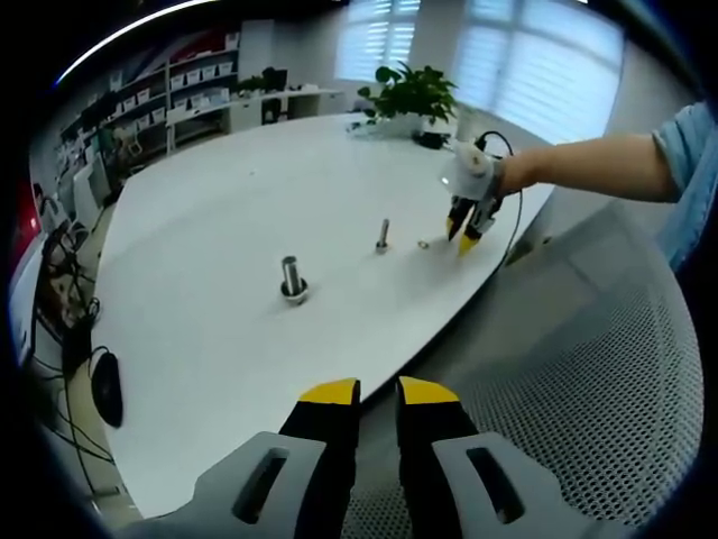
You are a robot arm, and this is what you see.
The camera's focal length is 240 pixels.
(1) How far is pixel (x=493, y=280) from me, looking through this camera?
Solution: ~0.38 metres.
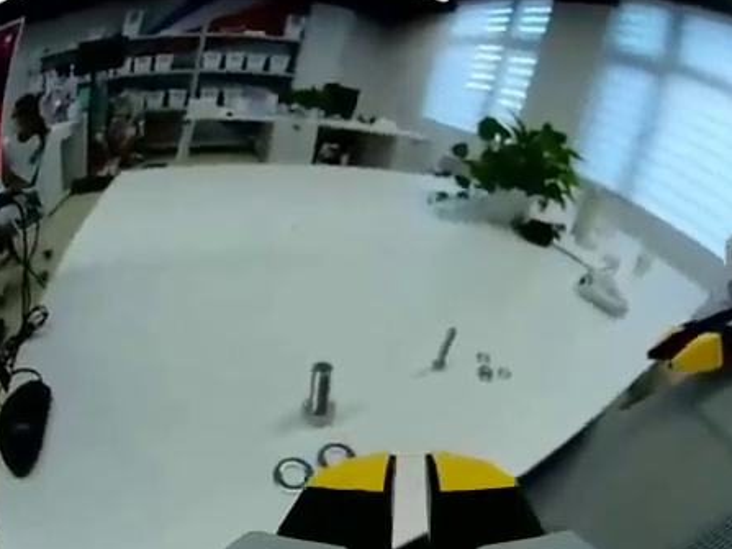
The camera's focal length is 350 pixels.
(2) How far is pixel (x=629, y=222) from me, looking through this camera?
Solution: ~1.90 metres.
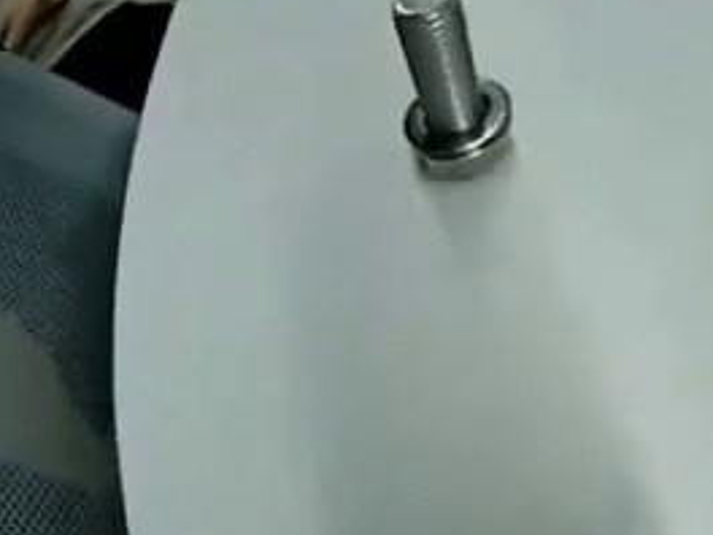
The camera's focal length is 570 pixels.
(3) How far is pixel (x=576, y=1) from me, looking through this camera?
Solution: ~0.24 metres.
